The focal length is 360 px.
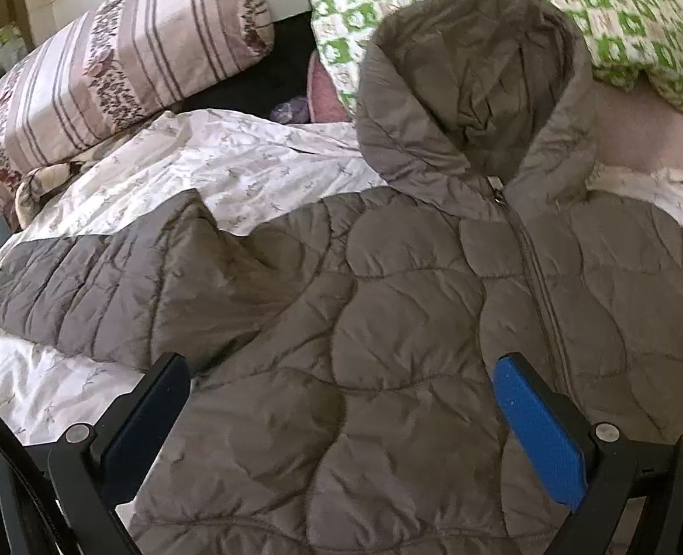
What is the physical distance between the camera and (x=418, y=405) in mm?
192

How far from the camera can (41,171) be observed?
0.430 m

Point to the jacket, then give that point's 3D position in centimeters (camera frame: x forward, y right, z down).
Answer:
(375, 355), at (22.5, 2.1, 5.0)

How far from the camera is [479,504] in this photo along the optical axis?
14.5 centimetres

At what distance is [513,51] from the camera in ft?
0.991

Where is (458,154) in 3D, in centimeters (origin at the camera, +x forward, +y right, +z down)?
(34.7, 12.3, -12.7)

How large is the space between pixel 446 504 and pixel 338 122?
1.583 feet

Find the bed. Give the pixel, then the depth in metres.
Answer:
(239, 164), 0.466 metres

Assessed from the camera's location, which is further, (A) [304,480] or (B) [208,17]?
(B) [208,17]

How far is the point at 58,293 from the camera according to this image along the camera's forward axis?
0.288 m

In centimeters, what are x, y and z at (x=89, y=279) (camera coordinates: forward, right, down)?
(29.6, -25.0, 0.7)

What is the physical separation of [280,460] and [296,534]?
0.136 feet

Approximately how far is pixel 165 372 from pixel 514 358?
0.103 m

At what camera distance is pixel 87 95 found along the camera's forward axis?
1.347 ft

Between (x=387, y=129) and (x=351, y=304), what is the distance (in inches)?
7.81

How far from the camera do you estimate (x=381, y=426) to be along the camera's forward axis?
7.23 inches

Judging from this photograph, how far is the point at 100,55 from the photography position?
1.274ft

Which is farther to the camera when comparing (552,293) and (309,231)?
(309,231)

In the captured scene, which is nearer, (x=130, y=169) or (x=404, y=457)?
(x=404, y=457)
